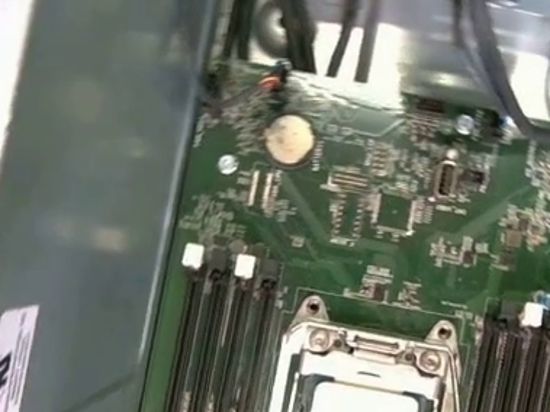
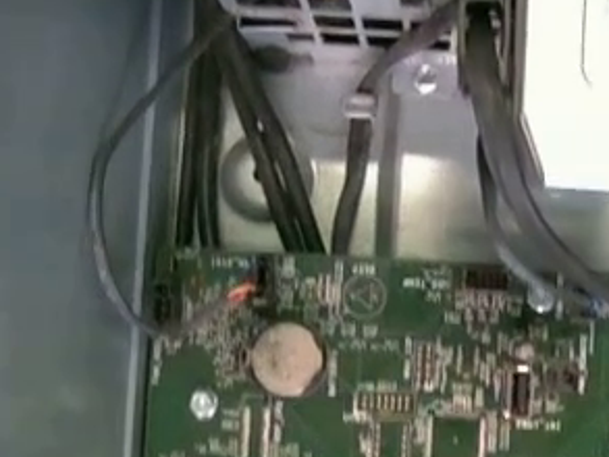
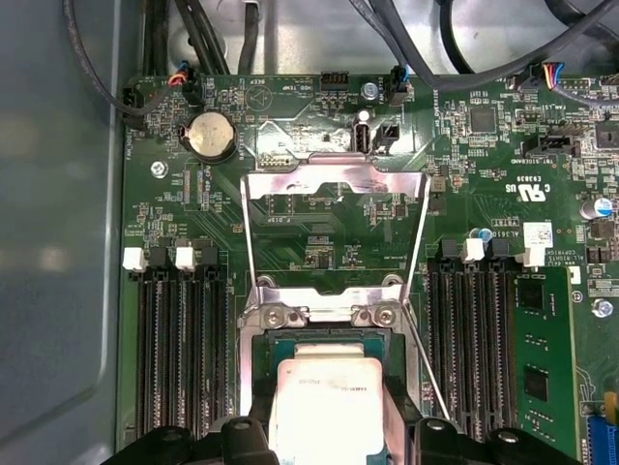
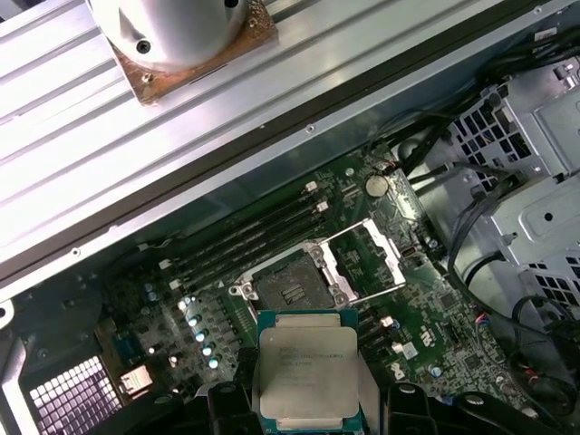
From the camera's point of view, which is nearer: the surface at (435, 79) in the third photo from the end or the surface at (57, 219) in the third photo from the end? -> The surface at (57, 219) in the third photo from the end
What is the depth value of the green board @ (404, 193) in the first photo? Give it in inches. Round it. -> 9 inches
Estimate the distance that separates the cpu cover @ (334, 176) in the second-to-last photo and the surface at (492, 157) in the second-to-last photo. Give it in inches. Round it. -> 3 inches
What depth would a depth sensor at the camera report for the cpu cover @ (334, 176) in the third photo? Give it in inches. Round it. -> 7 inches
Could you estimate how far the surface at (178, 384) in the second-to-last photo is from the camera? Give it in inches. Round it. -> 6 inches
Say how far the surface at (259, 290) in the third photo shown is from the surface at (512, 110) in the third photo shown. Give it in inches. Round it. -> 6 inches
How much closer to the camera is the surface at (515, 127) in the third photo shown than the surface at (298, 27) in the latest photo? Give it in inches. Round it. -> 7 inches
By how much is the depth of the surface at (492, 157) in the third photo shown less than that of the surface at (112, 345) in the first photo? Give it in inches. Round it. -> 1 inch
